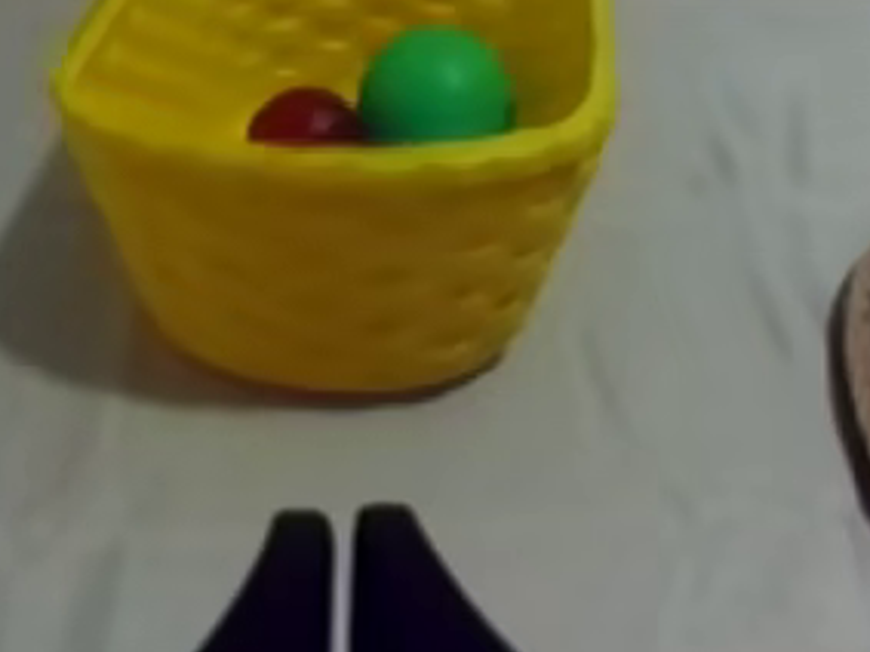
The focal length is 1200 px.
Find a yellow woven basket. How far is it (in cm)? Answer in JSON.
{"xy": [327, 247], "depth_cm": 38.1}
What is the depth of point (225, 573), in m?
0.38
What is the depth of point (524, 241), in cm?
39.4
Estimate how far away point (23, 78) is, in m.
0.64
